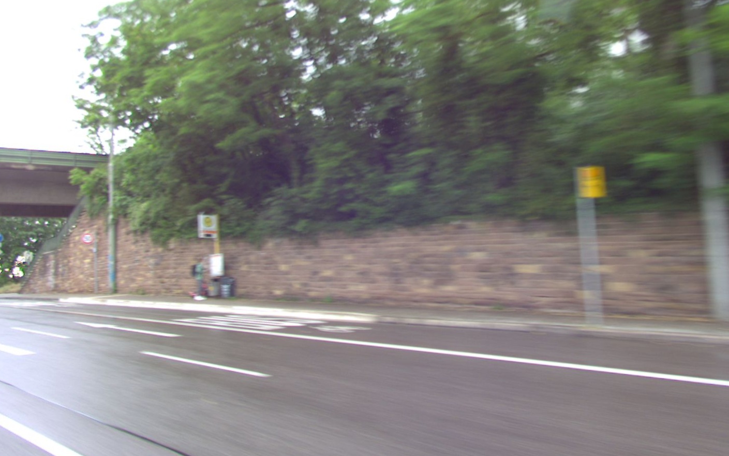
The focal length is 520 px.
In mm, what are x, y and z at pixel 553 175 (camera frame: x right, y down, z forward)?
(4768, -1279, 13035)

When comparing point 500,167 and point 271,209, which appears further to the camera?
point 271,209

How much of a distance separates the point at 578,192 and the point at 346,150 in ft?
23.6

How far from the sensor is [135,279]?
2612 cm

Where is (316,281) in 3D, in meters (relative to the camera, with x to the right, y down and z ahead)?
(-1.69, 1.84, 18.15)

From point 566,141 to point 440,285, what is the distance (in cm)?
518

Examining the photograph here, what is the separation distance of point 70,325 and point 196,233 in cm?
1174

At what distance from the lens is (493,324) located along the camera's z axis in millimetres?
11175

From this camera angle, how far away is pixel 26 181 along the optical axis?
35.3m

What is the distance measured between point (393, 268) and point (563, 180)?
5628 mm

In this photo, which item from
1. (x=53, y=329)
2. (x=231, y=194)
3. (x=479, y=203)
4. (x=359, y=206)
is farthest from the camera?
(x=231, y=194)

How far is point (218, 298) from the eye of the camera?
1941cm

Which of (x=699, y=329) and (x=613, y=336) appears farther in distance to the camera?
(x=613, y=336)

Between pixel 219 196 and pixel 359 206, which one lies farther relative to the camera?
pixel 219 196

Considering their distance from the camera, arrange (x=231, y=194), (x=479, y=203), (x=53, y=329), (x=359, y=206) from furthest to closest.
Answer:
(x=231, y=194) → (x=359, y=206) → (x=479, y=203) → (x=53, y=329)

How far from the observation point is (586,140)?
47.0 feet

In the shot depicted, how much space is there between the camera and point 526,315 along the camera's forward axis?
11.9 m

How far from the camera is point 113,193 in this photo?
27617 millimetres

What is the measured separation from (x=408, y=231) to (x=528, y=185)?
12.9ft

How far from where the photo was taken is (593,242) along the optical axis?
493 inches

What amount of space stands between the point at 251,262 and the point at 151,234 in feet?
25.6

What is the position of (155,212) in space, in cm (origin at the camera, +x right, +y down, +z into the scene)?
(-1029, -73, 2549)

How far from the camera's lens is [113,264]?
27.4m
